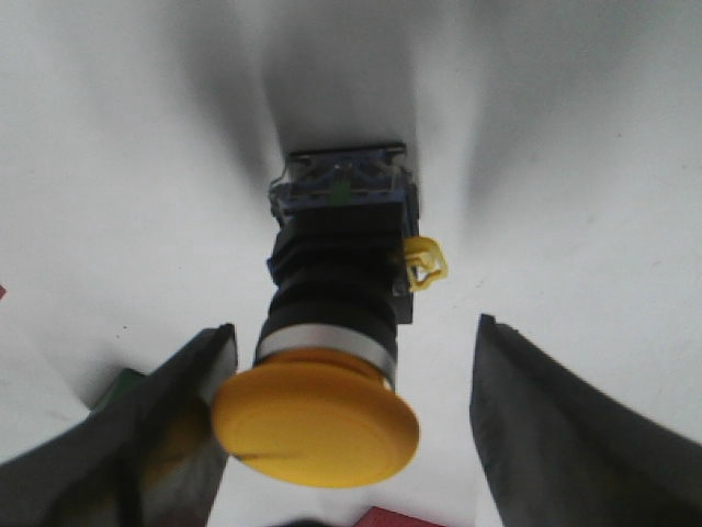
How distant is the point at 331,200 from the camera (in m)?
0.120

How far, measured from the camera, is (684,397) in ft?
0.633

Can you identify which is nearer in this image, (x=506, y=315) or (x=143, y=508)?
(x=143, y=508)

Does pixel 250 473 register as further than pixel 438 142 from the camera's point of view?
Yes

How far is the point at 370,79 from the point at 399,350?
0.106m

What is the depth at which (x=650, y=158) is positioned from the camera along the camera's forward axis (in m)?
0.134

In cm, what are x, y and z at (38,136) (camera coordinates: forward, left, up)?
(15.9, 9.2, 3.0)

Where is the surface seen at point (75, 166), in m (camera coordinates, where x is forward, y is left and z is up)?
(0.165, 0.084, 0.022)

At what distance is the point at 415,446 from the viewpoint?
0.095m

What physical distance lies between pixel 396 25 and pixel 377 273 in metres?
0.056

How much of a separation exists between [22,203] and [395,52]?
0.134 m

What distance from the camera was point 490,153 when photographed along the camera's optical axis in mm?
139

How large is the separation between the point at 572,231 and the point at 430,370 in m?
0.081

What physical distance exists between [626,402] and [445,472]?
0.093 meters

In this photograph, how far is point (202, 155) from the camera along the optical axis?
0.507 feet

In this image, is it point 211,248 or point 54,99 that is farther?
point 211,248

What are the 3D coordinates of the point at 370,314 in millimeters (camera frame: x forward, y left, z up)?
(105, -4, -15)

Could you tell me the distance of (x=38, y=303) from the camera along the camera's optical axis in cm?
21.4

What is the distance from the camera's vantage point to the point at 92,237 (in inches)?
7.26

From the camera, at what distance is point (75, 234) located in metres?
0.185

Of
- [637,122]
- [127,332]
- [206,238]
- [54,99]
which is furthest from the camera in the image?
[127,332]

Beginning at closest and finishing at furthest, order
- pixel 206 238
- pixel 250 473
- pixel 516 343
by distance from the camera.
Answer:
pixel 516 343 → pixel 206 238 → pixel 250 473
